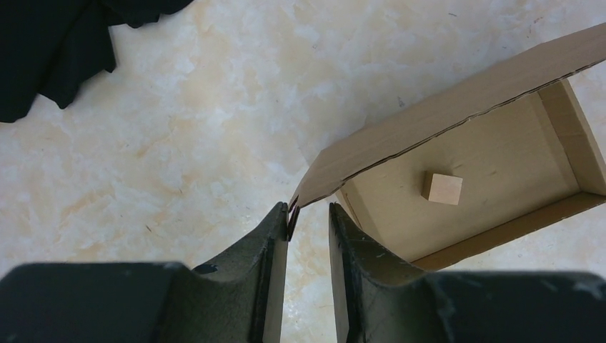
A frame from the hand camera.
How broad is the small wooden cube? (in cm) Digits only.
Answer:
3.0
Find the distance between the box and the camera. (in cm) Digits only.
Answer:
27.7
